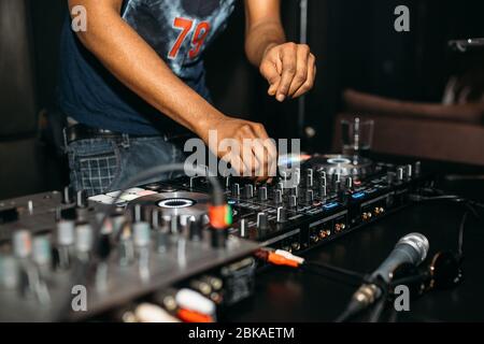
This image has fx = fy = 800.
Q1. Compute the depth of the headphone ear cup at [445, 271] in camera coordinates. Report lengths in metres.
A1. 1.306 m or so.

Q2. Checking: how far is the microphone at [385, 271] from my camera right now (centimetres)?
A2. It's roughly 128.3 cm from the lens.

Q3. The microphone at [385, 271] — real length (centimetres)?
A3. My estimate is 19.8 cm.

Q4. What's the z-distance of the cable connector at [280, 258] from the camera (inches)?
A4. Around 52.1 in.

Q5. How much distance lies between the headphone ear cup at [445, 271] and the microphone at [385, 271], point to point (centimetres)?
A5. The distance is about 10.4 cm.

